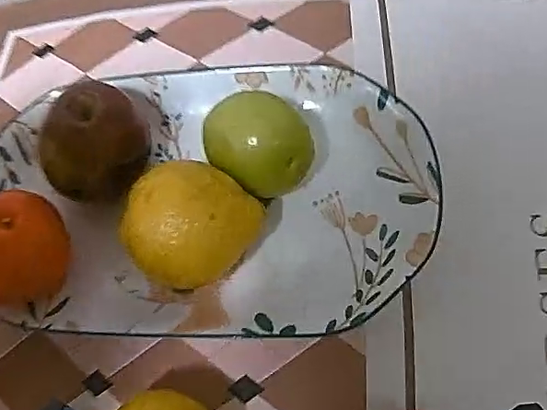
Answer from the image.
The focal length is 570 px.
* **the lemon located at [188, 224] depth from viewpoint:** 0.255 metres
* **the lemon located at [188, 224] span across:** 0.061 metres
